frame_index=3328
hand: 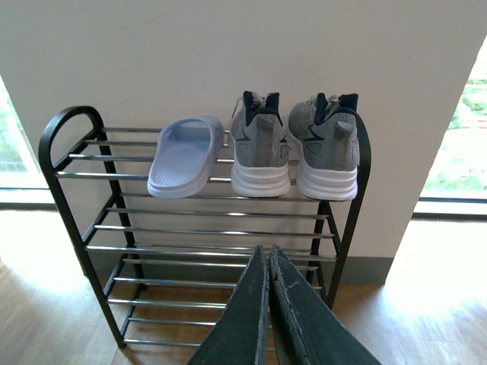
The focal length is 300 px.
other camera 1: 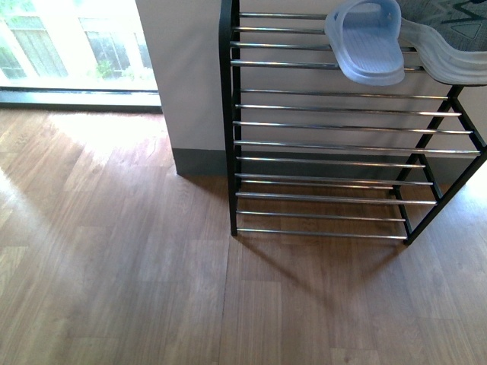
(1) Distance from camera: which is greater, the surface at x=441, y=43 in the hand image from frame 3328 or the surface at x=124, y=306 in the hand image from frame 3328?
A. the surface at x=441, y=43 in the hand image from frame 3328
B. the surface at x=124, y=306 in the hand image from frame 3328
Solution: B.
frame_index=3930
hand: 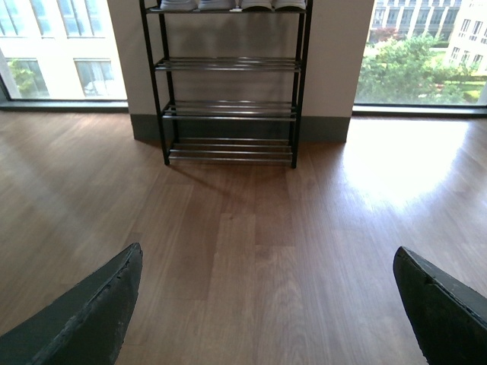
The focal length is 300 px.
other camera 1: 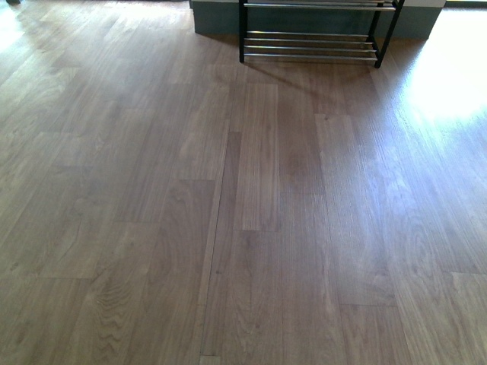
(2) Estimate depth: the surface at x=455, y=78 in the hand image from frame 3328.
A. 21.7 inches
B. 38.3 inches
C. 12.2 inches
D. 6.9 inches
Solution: A.
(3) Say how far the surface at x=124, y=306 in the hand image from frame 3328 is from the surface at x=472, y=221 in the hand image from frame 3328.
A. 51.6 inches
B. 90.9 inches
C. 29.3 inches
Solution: A.
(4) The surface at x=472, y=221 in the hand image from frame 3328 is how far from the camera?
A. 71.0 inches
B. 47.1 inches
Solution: B.
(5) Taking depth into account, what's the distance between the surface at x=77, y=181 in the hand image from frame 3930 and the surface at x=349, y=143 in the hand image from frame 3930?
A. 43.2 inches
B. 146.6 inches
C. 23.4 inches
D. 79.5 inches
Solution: A.
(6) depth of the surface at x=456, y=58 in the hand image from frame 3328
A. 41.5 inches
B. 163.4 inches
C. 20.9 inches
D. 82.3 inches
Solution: C.
